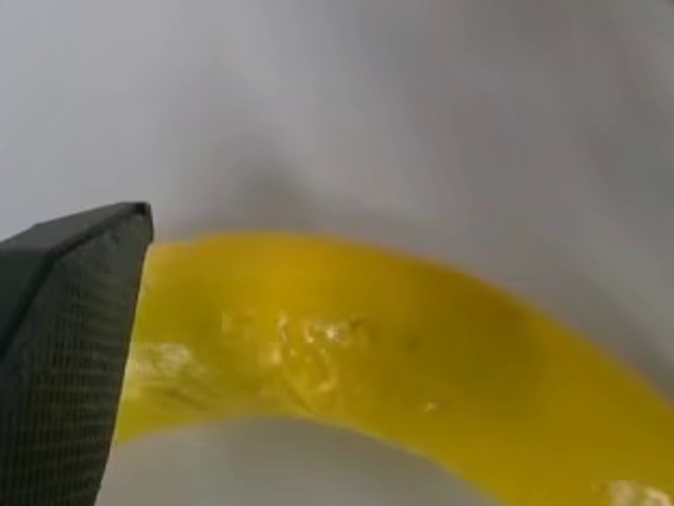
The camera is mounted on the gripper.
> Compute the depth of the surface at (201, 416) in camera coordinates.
13.5 centimetres
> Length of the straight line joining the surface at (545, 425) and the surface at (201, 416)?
5.2 centimetres
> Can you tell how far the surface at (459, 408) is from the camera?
12.6 centimetres
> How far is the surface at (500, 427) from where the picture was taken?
12.6 centimetres
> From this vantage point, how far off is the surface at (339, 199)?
15.6 centimetres
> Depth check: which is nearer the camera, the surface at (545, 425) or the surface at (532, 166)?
the surface at (545, 425)
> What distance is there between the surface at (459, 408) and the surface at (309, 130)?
6.1 centimetres
